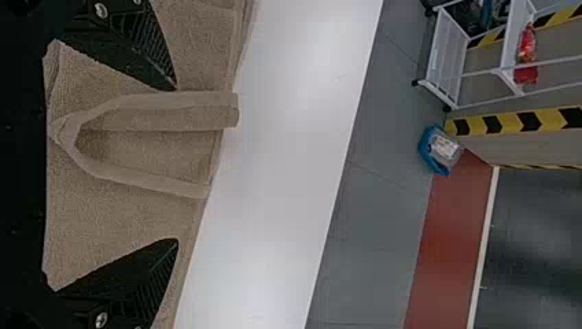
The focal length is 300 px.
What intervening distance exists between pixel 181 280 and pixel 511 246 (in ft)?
10.788

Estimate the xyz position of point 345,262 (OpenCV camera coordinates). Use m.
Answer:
(0.264, 0.526, 1.576)

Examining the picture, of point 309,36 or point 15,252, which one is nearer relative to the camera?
point 15,252

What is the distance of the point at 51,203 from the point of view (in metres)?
0.267

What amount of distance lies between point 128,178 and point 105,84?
3.62 inches

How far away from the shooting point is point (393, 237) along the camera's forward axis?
178.6 centimetres

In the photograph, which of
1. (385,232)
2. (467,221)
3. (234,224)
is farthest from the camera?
(467,221)

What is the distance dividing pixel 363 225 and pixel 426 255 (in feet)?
2.181

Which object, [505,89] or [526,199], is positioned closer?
[505,89]

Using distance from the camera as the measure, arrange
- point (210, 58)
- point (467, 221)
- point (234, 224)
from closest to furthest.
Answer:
point (210, 58)
point (234, 224)
point (467, 221)

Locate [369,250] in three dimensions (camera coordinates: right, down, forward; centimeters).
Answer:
(42.0, 49.0, 167.7)

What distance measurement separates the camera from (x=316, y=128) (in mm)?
447

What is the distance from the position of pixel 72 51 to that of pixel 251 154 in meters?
0.210

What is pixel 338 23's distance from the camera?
470mm

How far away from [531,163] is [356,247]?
5.228ft

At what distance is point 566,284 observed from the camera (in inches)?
142.51

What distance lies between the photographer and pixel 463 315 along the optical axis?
2.258 m

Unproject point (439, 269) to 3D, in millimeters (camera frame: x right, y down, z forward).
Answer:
(1012, 745, 2075)

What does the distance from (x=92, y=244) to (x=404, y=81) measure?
1860mm

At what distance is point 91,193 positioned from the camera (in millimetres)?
285

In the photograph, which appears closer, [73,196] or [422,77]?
[73,196]

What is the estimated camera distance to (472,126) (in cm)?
194.4

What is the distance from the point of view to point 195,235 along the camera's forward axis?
343mm
